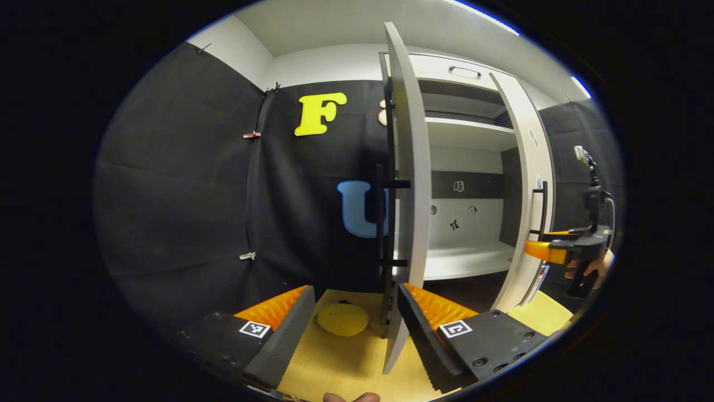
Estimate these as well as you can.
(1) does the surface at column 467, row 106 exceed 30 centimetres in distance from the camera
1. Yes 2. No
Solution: 1. Yes
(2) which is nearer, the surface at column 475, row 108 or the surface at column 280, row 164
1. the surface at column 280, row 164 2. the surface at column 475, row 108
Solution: 2. the surface at column 475, row 108
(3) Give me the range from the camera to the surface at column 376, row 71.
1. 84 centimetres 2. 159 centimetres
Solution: 1. 84 centimetres
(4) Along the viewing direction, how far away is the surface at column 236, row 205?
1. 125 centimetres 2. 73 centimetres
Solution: 2. 73 centimetres
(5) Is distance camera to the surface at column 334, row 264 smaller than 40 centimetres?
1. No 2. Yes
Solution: 1. No
